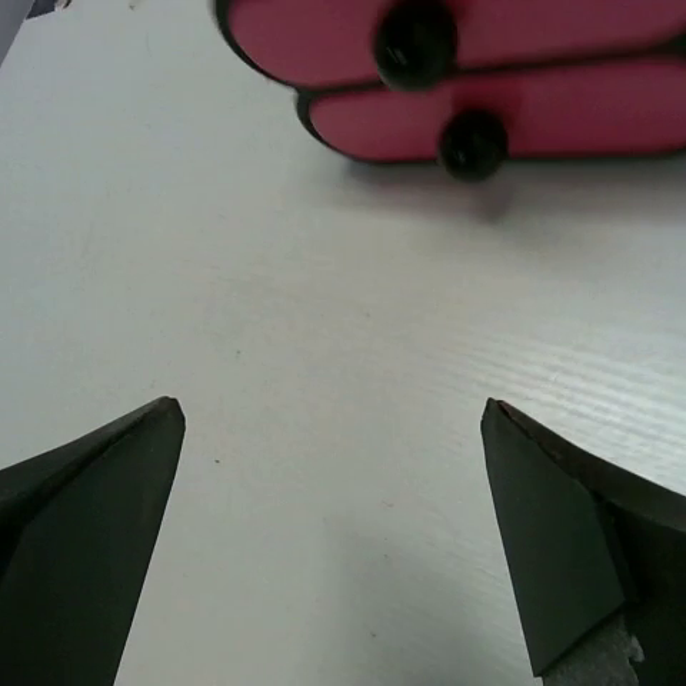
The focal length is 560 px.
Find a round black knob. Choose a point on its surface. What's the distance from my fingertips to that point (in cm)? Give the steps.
Where the fingertips would meet: pixel (331, 413), depth: about 14.9 cm
Round black knob: pixel (416, 35), depth: about 18.4 cm
Forward = object depth - fingertip depth = 18.4 - 14.9 = 3.5 cm
Right of the fingertips: about 2.7 cm
Down from the fingertips: about -12.1 cm
Distance = sqrt(forward^2 + right^2 + down^2) = sqrt(3.5^2 + 2.7^2 + (-12.1)^2) = 12.9 cm
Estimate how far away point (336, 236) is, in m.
0.312
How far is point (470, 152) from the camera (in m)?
0.241
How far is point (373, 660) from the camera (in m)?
0.226
